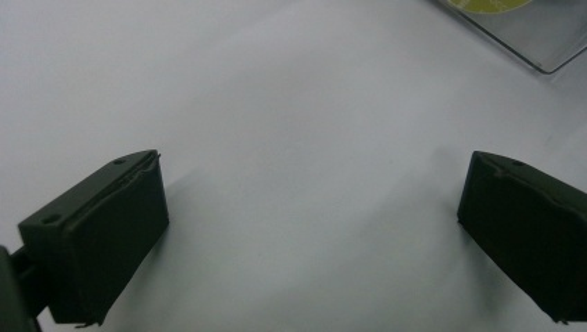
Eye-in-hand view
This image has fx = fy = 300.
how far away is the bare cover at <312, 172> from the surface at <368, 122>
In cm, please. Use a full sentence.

The surface at <368, 122> and the bare cover at <312, 172> sit about 2.9 cm from each other.

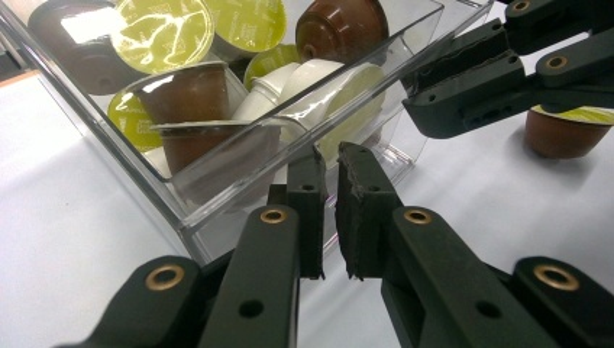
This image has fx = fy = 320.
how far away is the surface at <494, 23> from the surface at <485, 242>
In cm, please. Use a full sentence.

The surface at <485, 242> and the surface at <494, 23> sit about 12.5 cm from each other.

